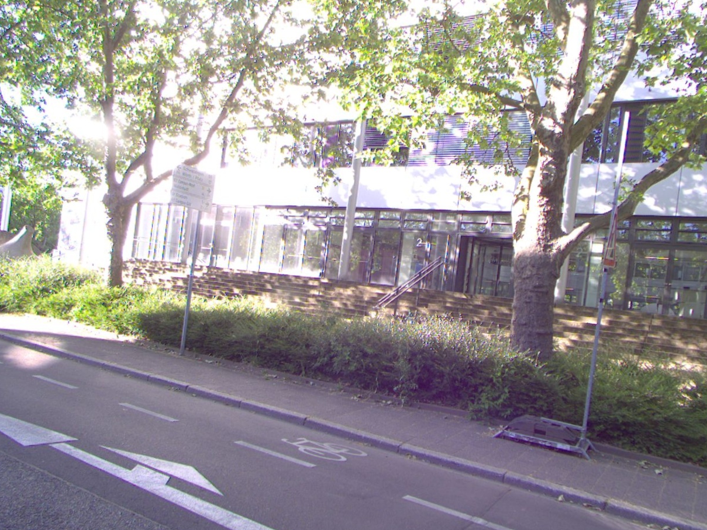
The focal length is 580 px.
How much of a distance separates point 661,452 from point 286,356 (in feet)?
19.7

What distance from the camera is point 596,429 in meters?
7.41

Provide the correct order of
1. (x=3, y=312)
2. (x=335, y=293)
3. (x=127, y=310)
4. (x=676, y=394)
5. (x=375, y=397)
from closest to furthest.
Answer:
(x=676, y=394) < (x=375, y=397) < (x=127, y=310) < (x=3, y=312) < (x=335, y=293)

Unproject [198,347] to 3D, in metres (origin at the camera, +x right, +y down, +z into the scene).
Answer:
(-3.08, 1.59, 11.42)

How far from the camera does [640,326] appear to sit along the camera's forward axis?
14527 millimetres

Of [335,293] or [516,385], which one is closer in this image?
[516,385]

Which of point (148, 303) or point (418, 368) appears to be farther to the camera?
point (148, 303)

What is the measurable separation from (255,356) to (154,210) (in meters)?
24.1

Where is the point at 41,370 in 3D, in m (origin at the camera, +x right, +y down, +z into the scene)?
(-4.66, 1.53, 8.54)

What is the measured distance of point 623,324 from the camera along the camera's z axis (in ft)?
48.4

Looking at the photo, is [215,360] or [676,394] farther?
[215,360]

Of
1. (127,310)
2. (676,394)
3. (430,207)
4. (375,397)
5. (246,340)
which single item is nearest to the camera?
(676,394)

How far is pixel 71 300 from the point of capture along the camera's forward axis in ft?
45.1

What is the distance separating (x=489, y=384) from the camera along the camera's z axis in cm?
820

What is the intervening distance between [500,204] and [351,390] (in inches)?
562

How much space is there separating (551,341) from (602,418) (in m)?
1.49

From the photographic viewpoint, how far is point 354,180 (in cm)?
2067

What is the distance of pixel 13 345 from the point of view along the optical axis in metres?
11.0

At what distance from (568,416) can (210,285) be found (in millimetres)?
16417

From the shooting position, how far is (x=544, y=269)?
28.1 ft

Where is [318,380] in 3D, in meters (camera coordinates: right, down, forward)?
(-0.59, 1.90, 9.79)

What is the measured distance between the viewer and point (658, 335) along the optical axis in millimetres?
13991

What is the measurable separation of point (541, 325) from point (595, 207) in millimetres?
12953
